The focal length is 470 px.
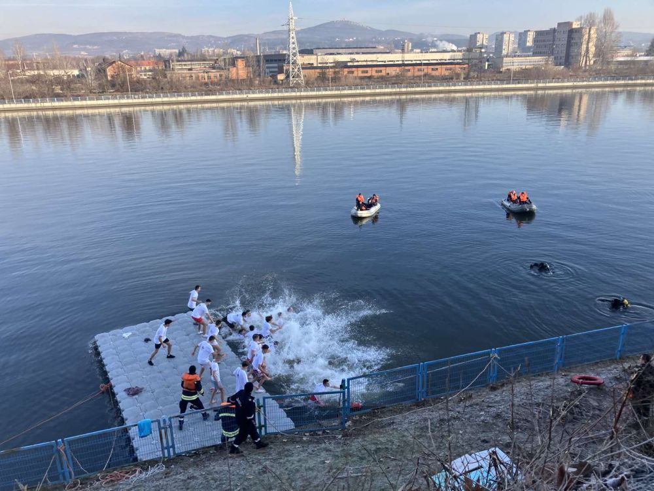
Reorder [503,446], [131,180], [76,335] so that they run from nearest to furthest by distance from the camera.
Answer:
1. [503,446]
2. [76,335]
3. [131,180]

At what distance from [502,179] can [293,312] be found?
3004cm

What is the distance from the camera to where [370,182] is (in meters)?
43.3

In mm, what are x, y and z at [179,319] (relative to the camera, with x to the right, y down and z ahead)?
(-6152, 3069, 19734)

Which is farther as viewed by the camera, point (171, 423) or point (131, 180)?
point (131, 180)

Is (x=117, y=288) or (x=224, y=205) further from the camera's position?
(x=224, y=205)

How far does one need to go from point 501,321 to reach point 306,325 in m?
8.33

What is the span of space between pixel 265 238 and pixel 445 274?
1192cm

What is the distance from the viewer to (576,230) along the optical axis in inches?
1205

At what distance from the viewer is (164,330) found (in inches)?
654

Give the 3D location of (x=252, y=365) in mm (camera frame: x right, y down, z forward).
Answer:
(-2451, 3962, 15617)

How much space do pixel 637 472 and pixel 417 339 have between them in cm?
1433

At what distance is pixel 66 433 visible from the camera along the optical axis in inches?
576

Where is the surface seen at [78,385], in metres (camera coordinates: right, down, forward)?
(-8.79, 4.93, 16.72)

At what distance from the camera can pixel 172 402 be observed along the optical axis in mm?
14516

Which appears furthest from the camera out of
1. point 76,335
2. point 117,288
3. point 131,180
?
point 131,180

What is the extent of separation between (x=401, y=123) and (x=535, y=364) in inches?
2628

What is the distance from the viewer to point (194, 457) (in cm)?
1188

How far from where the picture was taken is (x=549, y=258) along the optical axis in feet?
85.9

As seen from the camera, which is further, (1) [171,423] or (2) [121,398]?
(2) [121,398]

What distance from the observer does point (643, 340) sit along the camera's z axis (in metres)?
18.1

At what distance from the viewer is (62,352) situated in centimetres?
1877

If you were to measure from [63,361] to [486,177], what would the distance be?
37946mm
